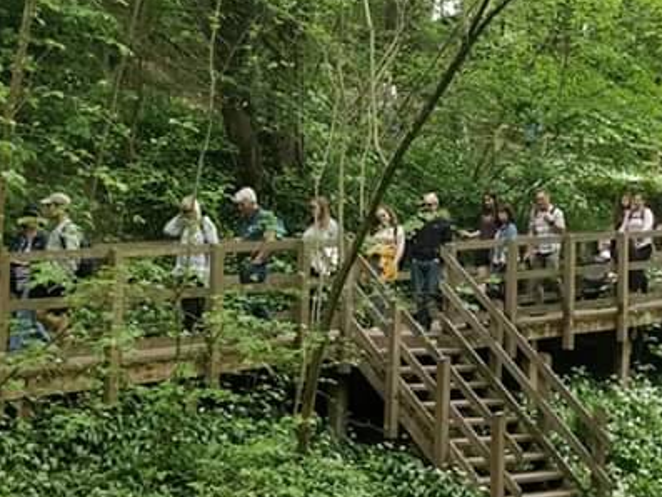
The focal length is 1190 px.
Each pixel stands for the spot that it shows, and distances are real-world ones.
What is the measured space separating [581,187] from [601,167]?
1194mm

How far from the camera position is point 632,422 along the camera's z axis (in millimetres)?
15146

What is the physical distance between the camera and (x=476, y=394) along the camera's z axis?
13.8 metres

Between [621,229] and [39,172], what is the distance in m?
8.14

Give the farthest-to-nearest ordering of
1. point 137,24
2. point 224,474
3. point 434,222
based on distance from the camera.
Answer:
point 137,24
point 434,222
point 224,474

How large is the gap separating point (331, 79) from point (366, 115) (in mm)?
2032

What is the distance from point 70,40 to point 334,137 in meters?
4.78

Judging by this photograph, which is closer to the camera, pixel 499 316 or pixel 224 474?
pixel 224 474

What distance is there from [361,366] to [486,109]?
8.64 m

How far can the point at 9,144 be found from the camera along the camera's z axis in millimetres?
8422

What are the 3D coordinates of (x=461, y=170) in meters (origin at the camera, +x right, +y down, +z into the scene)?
(2.30, -1.37, 20.88)

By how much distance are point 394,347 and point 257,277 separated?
1690mm

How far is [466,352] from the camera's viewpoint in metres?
14.1

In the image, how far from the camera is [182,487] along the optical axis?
10.8 meters

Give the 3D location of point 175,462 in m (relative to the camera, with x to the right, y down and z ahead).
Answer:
(-1.41, 1.96, 11.07)

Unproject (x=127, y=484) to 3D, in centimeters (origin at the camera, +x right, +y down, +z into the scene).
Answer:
(-178, 208, 1068)

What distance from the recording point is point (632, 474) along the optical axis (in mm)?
13774

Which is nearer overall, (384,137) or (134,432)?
(134,432)

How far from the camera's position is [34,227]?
11.2 metres

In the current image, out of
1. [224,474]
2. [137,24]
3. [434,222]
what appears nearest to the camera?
[224,474]

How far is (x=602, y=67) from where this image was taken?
63.5 ft

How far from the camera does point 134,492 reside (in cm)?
1050

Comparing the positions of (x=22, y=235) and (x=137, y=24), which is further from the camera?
(x=137, y=24)
